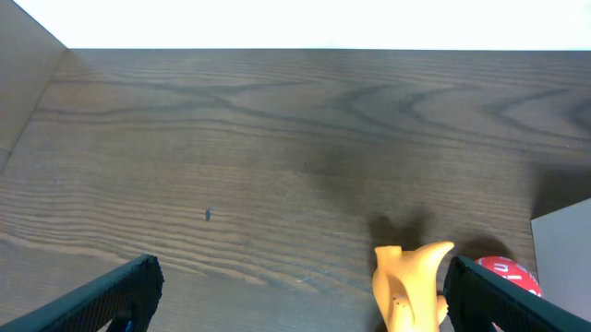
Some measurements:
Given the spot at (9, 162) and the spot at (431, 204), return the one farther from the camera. The spot at (9, 162)
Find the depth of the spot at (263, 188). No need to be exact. 0.39m
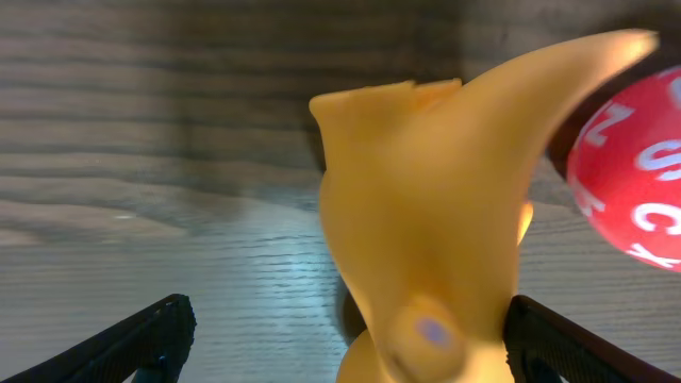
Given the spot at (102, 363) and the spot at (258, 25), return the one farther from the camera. The spot at (258, 25)
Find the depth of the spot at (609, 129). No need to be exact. 0.10m
